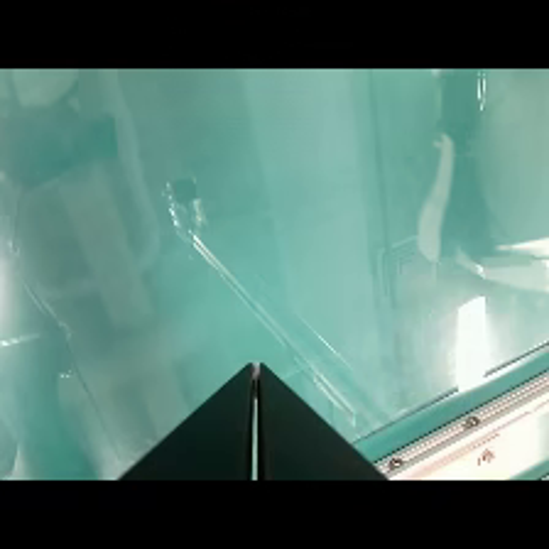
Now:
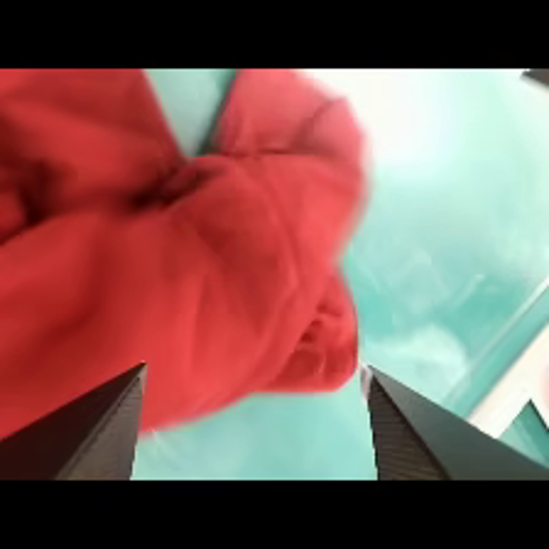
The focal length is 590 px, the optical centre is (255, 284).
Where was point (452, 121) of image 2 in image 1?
out of view
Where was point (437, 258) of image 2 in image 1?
out of view
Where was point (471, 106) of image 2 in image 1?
out of view
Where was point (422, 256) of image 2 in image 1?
out of view
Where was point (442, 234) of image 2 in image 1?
out of view
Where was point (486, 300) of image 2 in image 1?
out of view
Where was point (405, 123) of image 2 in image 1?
out of view
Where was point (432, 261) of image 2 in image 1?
out of view
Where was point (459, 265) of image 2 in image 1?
out of view
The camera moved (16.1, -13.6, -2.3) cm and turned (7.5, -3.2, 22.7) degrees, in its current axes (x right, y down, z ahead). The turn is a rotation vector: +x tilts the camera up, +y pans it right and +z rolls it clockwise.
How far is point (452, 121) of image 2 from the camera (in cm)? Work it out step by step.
Match in image 1: out of view, so can't triangulate
Depth by eye ~ 39.6 cm
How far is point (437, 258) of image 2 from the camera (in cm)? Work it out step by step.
Match in image 1: out of view, so can't triangulate
Depth by eye ~ 40.7 cm
